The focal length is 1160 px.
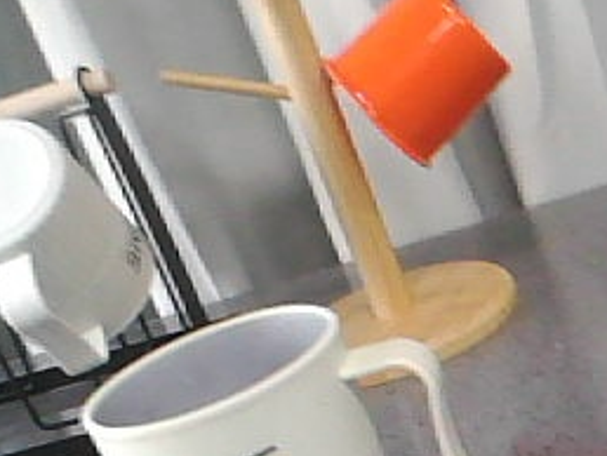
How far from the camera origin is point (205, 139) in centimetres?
81.5

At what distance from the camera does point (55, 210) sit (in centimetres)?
55.5

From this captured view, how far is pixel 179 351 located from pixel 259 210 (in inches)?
16.86

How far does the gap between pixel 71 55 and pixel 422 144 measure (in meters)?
0.301

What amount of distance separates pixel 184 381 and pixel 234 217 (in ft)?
1.423

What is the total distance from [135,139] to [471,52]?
0.236 m

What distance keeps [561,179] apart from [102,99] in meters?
0.302

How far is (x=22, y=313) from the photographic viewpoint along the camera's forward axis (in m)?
0.549

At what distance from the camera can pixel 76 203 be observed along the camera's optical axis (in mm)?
570

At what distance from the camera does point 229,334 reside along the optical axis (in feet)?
1.327

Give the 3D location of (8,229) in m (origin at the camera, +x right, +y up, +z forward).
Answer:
(-0.130, -0.001, 0.547)

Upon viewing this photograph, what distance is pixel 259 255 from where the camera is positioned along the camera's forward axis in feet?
2.750

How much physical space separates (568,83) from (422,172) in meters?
0.114

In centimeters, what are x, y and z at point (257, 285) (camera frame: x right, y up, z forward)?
(-3.2, -4.2, 84.3)

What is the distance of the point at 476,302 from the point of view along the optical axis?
59.6cm

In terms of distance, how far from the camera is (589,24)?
2.322ft

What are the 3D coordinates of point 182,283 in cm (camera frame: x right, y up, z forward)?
(-6.8, -3.2, 67.5)

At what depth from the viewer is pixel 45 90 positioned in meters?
0.628
